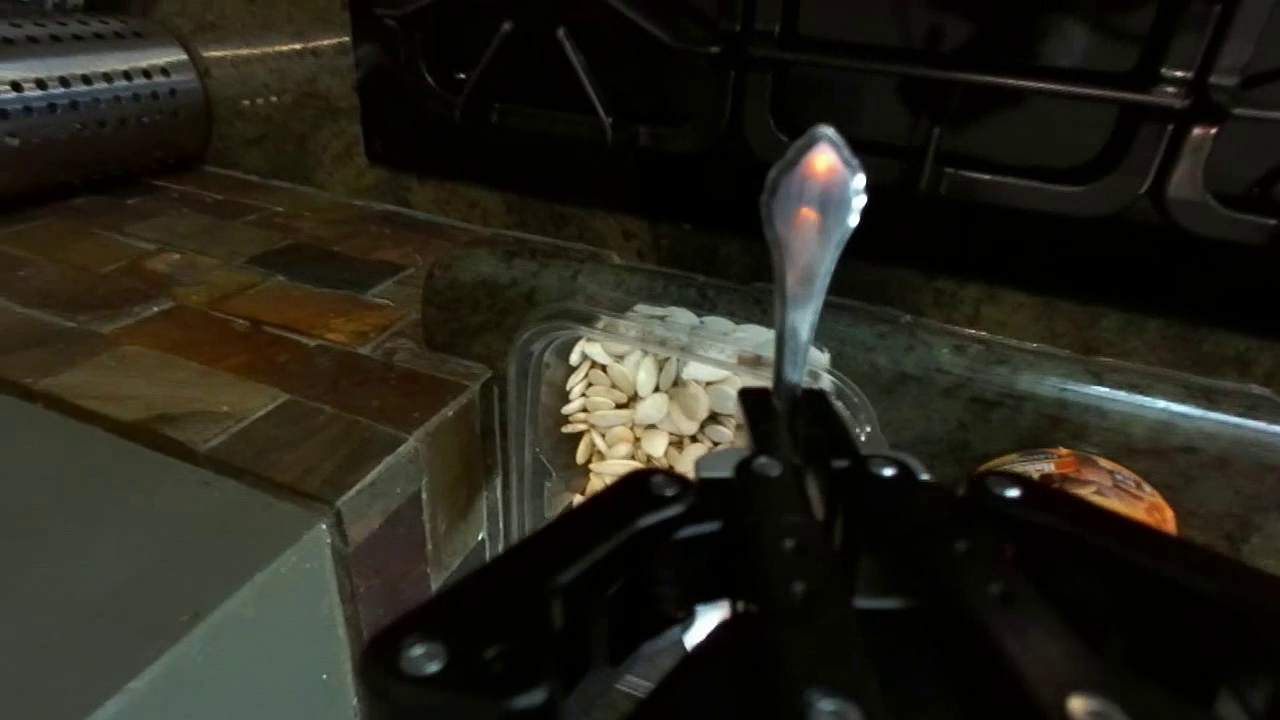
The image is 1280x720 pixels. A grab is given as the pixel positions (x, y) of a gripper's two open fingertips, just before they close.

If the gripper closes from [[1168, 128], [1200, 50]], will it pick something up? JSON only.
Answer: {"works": false, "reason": "off_balance"}

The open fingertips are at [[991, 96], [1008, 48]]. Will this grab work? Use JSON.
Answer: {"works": true}

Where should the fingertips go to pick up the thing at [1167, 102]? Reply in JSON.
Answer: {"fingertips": [[1065, 114], [1091, 53]]}

